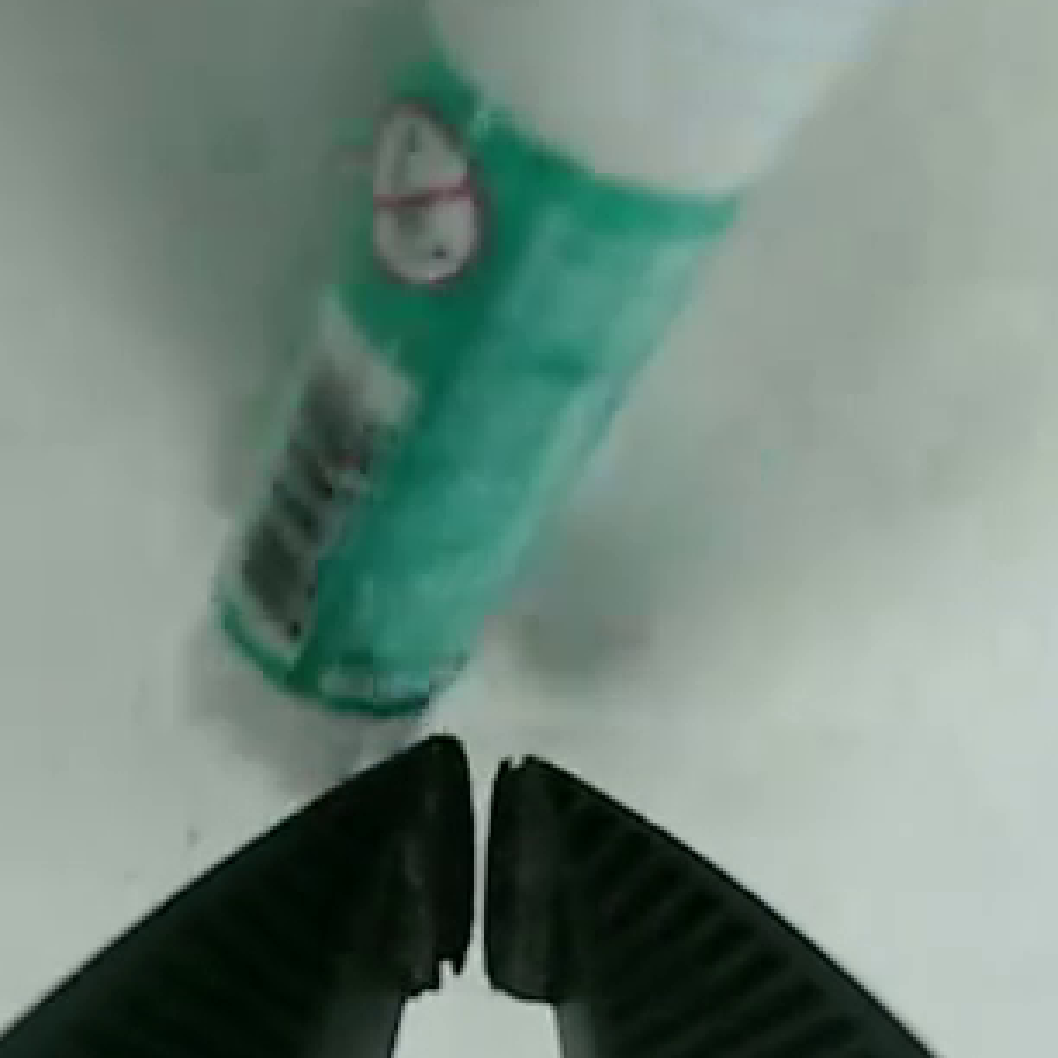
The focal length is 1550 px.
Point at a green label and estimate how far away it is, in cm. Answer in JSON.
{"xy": [506, 295], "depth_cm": 9.9}
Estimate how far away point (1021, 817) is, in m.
0.133
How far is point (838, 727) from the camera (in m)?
0.133
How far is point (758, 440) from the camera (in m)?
0.120
